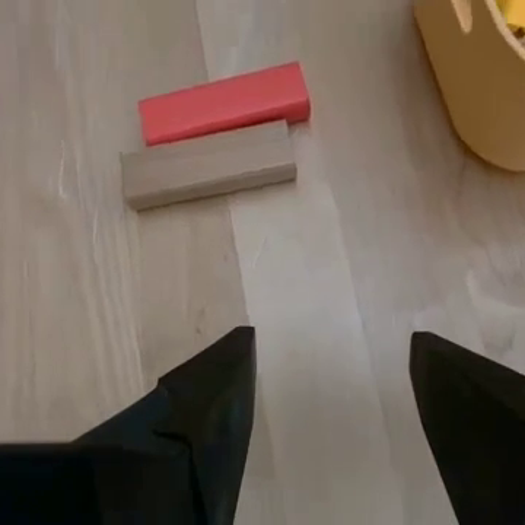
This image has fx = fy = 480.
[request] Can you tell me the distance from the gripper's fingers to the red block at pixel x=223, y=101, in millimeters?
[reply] Close to 146 millimeters.
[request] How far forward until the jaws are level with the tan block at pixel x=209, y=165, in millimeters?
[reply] Estimated 117 millimeters.
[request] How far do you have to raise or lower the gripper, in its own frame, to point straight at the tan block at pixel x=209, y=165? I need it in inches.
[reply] You'd move 0.9 inches up.
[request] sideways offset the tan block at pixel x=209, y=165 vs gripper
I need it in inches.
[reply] About 1.8 inches to the left.
